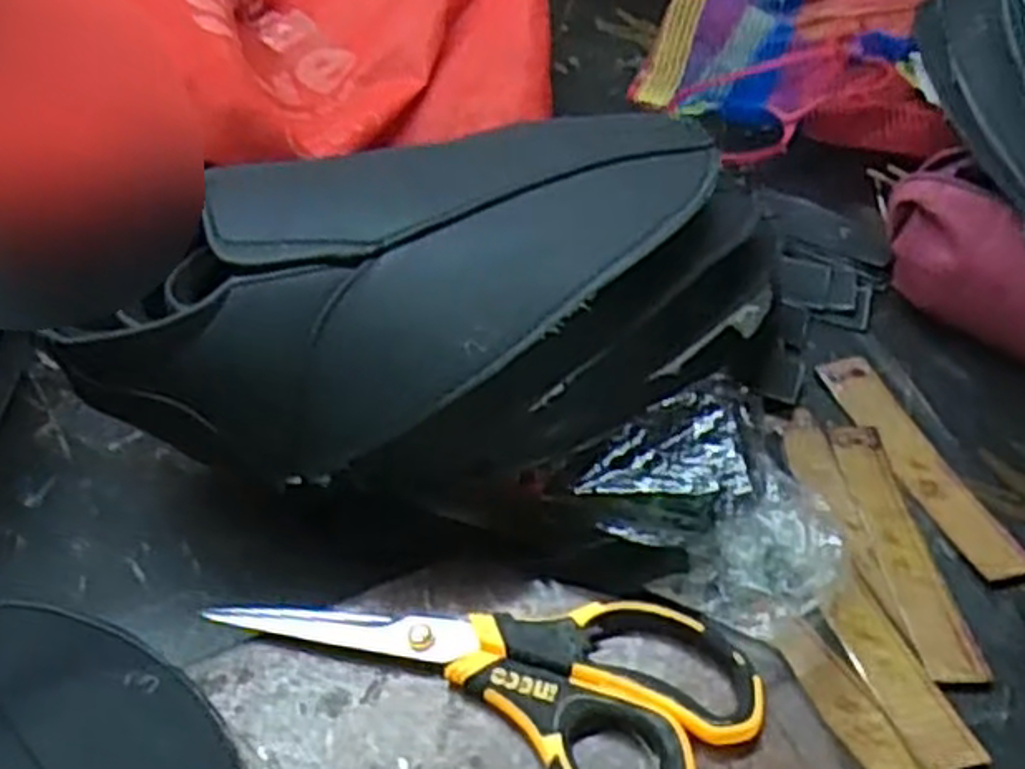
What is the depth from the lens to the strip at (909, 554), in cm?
44.1
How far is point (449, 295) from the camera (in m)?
0.363
